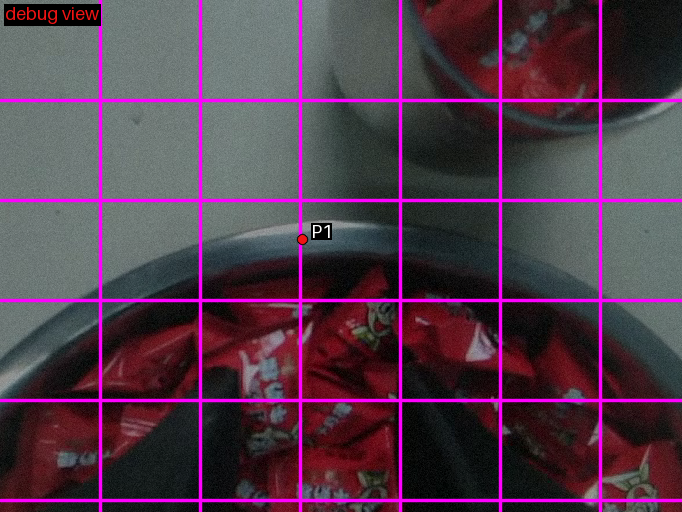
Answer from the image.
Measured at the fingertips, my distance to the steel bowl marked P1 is 3.8 cm.
